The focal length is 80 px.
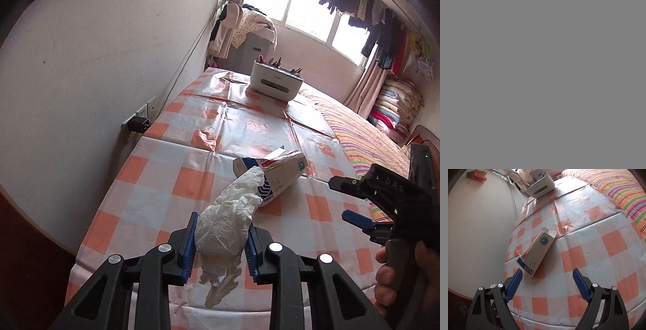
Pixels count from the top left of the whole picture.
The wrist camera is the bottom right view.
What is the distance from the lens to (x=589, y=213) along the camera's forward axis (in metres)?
0.189

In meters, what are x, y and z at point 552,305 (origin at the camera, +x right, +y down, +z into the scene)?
(0.013, 0.136, 0.152)

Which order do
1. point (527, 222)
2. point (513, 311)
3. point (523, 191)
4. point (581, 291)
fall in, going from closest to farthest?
point (581, 291), point (513, 311), point (527, 222), point (523, 191)

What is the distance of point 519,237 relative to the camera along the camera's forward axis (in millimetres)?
372

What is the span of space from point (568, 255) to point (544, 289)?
10.9cm

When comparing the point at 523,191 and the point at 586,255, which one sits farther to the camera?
the point at 523,191

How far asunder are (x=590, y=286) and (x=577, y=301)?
3.55 inches

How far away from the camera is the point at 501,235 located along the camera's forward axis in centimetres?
58.1

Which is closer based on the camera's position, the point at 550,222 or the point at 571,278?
the point at 571,278

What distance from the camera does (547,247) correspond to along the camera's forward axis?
0.197m

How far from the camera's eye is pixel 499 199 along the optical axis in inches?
24.07

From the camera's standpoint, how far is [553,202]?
1.061 feet

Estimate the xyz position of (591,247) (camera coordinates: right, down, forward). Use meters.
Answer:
(0.102, -0.007, 0.156)

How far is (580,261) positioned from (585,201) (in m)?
0.220

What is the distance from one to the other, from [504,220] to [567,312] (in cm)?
83.3

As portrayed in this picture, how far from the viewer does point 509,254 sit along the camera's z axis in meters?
0.371

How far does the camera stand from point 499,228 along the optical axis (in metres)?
0.575
